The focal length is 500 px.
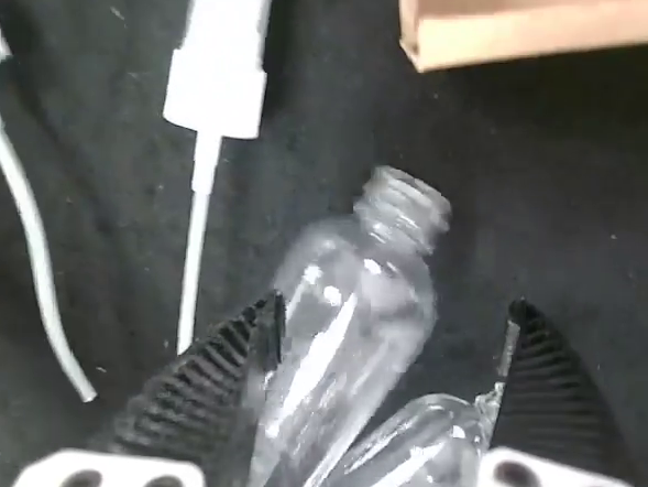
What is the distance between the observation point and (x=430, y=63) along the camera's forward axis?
0.253ft

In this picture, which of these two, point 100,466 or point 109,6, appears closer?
point 100,466

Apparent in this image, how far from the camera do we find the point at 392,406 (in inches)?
6.56

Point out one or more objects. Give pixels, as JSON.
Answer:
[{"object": "bottle", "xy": [358, 305]}]

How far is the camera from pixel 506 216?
0.138m

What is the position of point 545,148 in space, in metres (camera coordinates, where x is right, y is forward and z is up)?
(0.057, 0.130, 0.025)

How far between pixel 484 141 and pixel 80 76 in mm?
109

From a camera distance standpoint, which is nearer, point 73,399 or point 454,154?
point 454,154

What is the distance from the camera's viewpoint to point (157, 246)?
15.4 cm

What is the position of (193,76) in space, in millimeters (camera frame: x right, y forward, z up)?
(-31, 119, 39)

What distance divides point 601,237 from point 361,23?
86mm

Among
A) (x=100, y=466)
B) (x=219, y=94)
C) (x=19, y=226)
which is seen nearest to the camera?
(x=100, y=466)

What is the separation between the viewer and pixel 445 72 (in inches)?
4.93

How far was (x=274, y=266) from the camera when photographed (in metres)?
0.152

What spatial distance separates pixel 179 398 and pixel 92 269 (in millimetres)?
84

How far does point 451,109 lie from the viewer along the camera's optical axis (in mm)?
129

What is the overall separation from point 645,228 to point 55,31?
16.6 cm

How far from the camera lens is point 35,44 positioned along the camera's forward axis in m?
0.134
